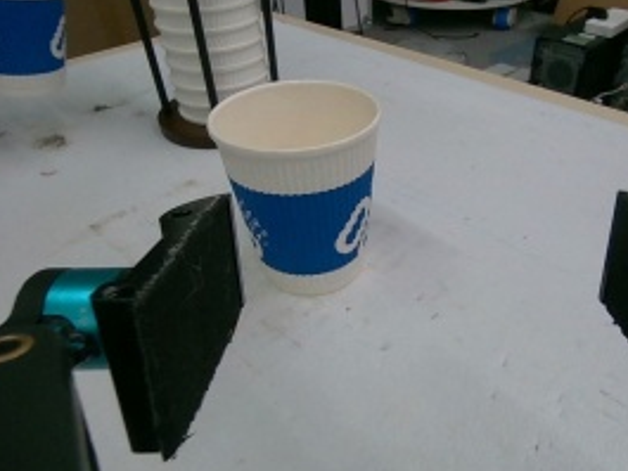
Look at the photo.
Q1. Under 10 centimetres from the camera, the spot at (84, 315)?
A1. yep

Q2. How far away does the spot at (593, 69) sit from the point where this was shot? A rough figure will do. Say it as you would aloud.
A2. one hundred fifty centimetres

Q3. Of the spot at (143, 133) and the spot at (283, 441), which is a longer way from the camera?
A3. the spot at (143, 133)

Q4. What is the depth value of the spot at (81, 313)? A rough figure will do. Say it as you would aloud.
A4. eight centimetres

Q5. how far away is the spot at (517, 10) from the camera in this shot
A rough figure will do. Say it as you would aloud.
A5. two hundred ninety-six centimetres

